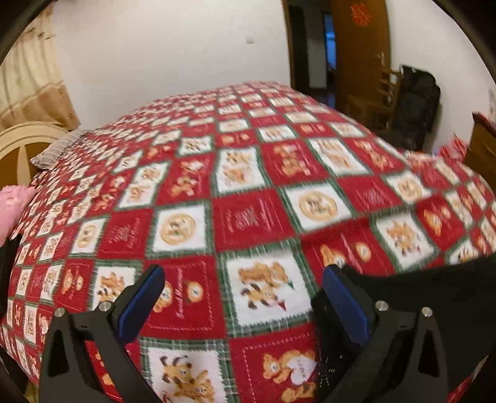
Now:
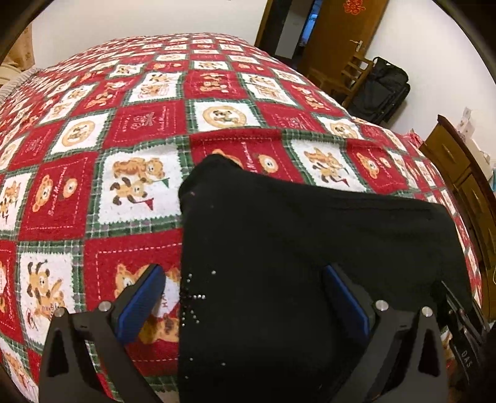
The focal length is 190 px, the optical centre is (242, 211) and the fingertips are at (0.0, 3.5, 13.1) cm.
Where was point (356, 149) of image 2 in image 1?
[422, 208]
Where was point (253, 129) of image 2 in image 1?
[348, 221]
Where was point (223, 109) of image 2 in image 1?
[314, 196]
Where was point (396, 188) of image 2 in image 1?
[456, 237]
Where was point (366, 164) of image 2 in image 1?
[432, 222]
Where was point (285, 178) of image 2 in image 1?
[381, 268]
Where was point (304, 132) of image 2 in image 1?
[384, 209]
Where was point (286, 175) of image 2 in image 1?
[378, 261]
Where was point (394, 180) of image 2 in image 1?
[454, 229]
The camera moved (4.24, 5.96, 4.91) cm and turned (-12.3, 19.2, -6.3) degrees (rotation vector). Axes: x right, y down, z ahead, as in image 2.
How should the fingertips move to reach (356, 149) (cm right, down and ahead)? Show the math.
Match in image 1: (422, 208)
Lens distortion: too large to triangulate
Depth by eye ≈ 22.2 cm
Right of the camera ≈ 16.0 cm
Down from the camera ≈ -8.7 cm
Offset = (right, down, depth) - fingertips = (16.0, -8.7, 22.2) - (0.0, 3.5, 13.1) = (16.0, -12.2, 9.1) cm
If I closed now, would that point be between the fingertips? no
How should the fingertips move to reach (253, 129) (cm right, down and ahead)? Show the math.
Match in image 1: (348, 221)
Lens distortion: too large to triangulate
Depth by eye ≈ 18.3 cm
Right of the camera ≈ 1.2 cm
Down from the camera ≈ -8.4 cm
Offset = (right, down, depth) - fingertips = (1.2, -8.4, 18.3) - (0.0, 3.5, 13.1) = (1.2, -11.9, 5.2) cm
If I closed now, would that point be between the fingertips? no
